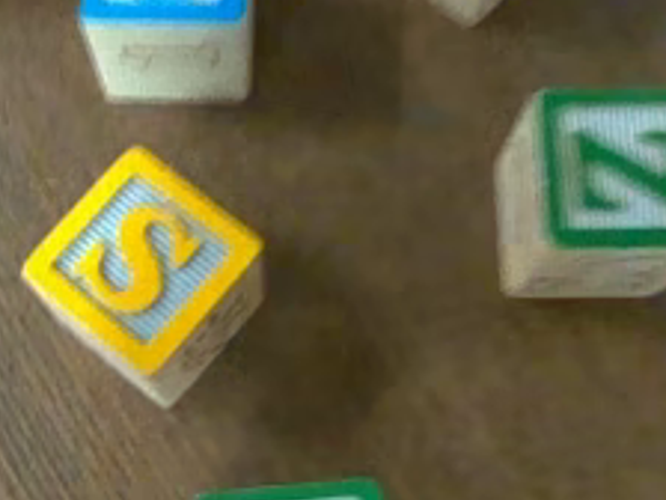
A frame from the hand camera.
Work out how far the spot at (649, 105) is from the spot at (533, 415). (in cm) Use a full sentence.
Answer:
In the real scene, the spot at (649, 105) and the spot at (533, 415) are separated by 6.0 cm, point to point.
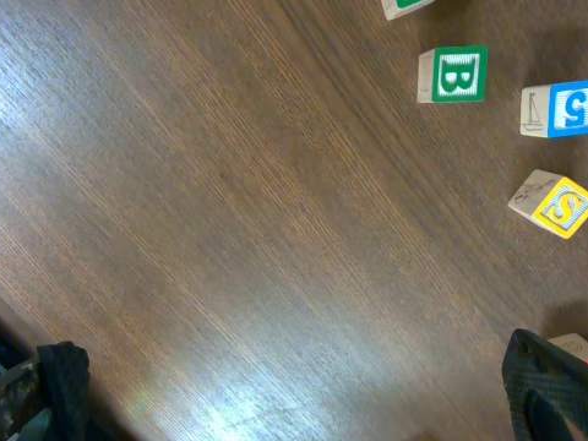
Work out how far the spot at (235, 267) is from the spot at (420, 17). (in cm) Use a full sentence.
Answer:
In the real scene, the spot at (235, 267) and the spot at (420, 17) are separated by 20.9 cm, point to point.
